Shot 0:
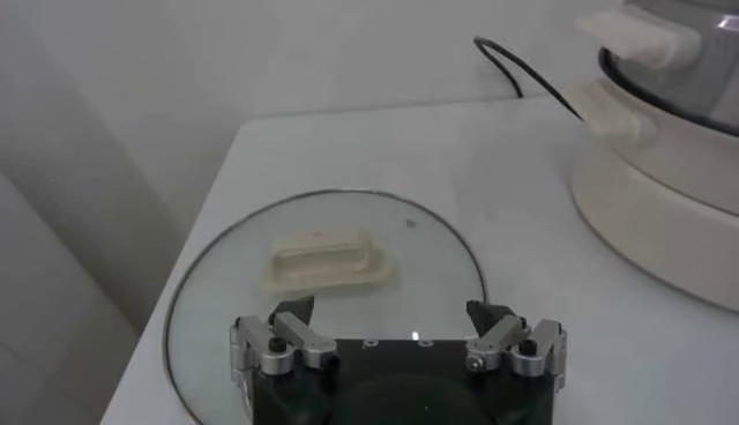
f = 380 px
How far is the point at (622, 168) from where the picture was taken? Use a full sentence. In camera coordinates, the point at (622, 168) has a depth of 13.0 in.
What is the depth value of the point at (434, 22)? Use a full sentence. Looking through the camera, the point at (434, 22) is about 21.2 in away.
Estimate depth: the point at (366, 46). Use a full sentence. Looking through the camera, the point at (366, 46) is about 21.8 in away.
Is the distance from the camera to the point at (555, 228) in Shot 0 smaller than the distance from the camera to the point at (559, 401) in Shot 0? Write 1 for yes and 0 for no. 0
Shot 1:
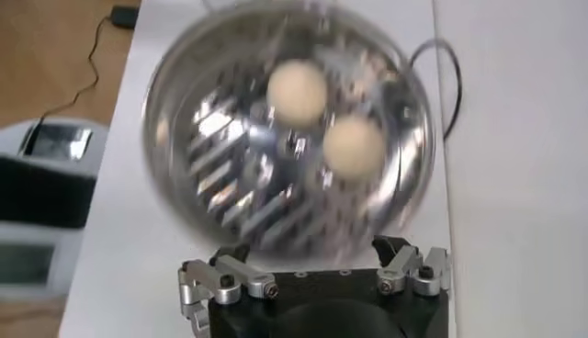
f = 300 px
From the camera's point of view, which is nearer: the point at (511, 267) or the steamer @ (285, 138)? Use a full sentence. Of the point at (511, 267) and the steamer @ (285, 138), the one in front from the camera's view is the steamer @ (285, 138).
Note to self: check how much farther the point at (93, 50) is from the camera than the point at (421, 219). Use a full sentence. The distance from the camera to the point at (93, 50) exceeds that to the point at (421, 219) by 30.6 in.
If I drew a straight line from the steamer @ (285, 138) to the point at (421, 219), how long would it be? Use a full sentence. From the steamer @ (285, 138) to the point at (421, 219) it is 12.4 in.
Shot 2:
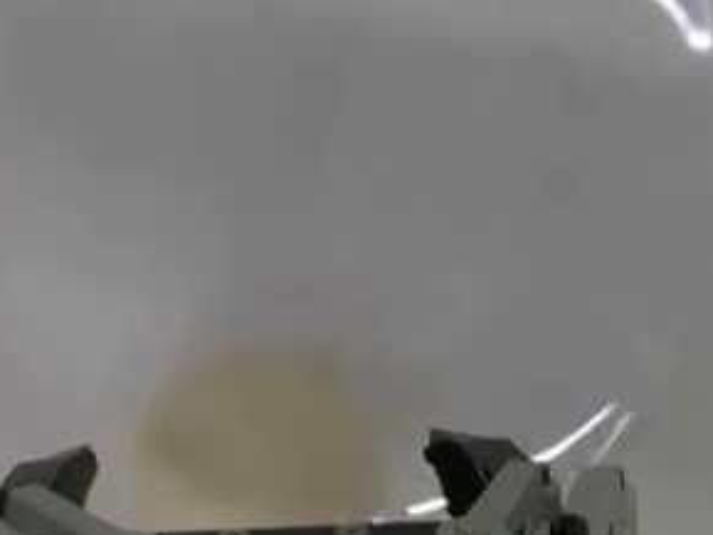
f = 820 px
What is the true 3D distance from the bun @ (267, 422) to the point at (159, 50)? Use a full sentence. The point at (159, 50) lies at a distance from the bun @ (267, 422) of about 5.3 in.
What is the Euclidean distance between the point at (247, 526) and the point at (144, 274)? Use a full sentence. distance from the point at (247, 526) to the point at (144, 274) is roughly 3.8 in
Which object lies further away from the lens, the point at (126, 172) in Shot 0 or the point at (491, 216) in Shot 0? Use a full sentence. Between the point at (491, 216) in Shot 0 and the point at (126, 172) in Shot 0, the one that lies farther from the camera is the point at (126, 172) in Shot 0.
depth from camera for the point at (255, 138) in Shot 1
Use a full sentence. The photo places the point at (255, 138) in Shot 1 at a depth of 14.6 in.
